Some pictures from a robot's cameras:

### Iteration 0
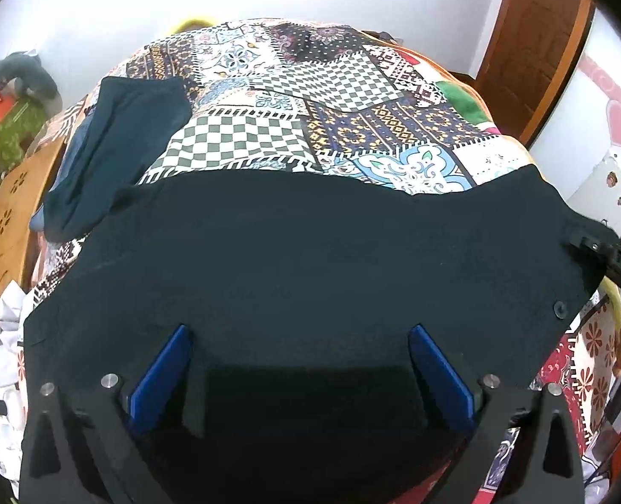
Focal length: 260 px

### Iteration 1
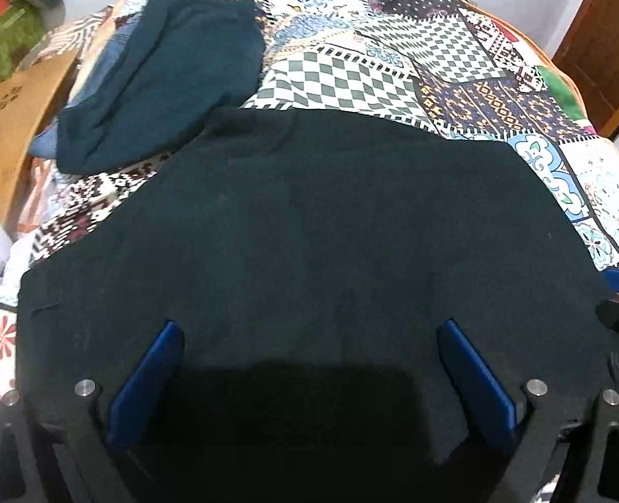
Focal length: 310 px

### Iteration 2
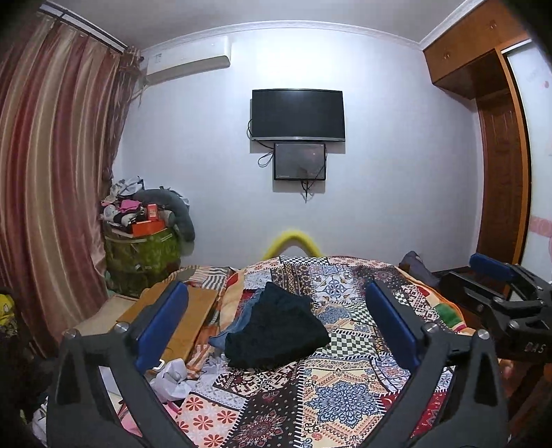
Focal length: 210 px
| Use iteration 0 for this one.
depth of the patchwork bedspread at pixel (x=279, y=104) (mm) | 309 |
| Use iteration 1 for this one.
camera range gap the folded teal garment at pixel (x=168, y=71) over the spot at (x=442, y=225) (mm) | 148 |
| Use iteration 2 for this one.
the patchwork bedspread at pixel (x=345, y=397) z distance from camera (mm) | 274 |
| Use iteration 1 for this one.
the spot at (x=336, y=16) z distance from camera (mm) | 425 |
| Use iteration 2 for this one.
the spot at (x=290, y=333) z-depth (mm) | 539 |
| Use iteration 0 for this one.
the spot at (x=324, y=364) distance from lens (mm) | 115 |
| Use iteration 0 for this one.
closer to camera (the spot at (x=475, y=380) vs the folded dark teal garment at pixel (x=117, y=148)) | spot at (x=475, y=380) |
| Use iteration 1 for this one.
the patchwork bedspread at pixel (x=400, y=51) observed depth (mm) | 326 |
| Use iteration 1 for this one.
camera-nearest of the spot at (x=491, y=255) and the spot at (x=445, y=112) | spot at (x=491, y=255) |
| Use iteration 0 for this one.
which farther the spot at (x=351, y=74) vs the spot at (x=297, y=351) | spot at (x=351, y=74) |
